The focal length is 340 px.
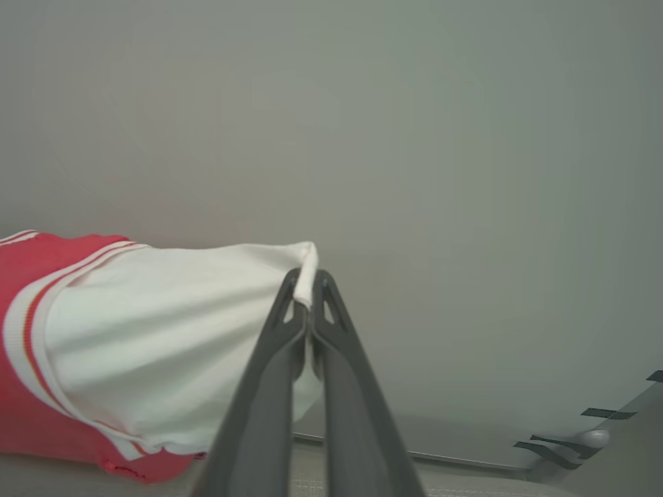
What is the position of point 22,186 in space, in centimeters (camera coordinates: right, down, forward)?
(-27.1, -5.5, 26.5)

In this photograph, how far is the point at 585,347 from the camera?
1.272 feet

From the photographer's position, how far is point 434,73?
0.687 feet

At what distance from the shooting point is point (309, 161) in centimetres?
24.8

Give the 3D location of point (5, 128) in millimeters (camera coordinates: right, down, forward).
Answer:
(-253, -94, 231)

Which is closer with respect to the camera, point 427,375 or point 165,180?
point 165,180

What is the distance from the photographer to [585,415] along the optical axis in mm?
492

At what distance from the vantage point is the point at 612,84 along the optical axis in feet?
0.69

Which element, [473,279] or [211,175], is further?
[473,279]

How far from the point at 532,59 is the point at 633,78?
63mm

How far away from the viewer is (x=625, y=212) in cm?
27.3

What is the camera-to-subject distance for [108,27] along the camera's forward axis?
0.623 feet

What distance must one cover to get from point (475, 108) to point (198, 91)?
179mm

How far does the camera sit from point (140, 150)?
0.797 ft

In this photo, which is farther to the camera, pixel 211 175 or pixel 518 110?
pixel 211 175

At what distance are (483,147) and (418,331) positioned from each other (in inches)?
8.22

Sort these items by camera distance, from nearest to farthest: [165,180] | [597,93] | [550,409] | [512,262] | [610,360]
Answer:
[597,93], [165,180], [512,262], [610,360], [550,409]

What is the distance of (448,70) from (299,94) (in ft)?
0.30

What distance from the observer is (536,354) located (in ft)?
1.30

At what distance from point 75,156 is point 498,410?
57.3cm

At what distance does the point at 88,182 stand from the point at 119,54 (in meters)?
0.12

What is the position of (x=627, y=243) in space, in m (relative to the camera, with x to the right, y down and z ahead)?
(0.239, -0.004, 0.292)

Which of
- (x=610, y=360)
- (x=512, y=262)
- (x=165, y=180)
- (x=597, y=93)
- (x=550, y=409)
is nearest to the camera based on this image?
(x=597, y=93)
